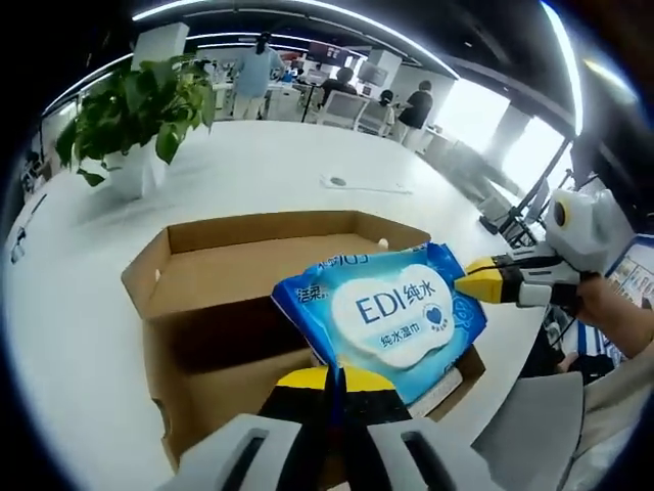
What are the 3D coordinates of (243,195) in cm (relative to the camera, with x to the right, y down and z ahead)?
(-18.2, -13.9, 37.5)

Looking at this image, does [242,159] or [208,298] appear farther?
[242,159]

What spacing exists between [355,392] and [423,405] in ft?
0.440

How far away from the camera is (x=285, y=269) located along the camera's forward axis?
0.706ft

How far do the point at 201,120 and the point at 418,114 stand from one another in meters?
3.241

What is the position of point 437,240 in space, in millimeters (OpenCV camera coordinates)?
(242, -63, 476)

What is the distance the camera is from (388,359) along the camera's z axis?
12.1 cm

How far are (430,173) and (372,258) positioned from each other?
0.921 metres

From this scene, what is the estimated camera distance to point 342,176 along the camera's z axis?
0.538 meters

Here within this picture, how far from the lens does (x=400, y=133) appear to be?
2809 millimetres

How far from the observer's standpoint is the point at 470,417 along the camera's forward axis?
0.709 ft

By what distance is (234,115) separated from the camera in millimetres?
1869

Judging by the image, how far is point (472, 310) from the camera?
17.1cm

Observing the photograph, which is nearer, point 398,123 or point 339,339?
point 339,339

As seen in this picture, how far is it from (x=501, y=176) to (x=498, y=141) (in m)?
0.769

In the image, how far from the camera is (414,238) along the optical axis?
26.7cm

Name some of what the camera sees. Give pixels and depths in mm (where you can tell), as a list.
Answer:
- grey chair (531, 430)
- open brown shoe box (235, 271): 203 mm

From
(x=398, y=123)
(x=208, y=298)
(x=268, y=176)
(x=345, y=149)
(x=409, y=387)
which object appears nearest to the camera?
(x=409, y=387)
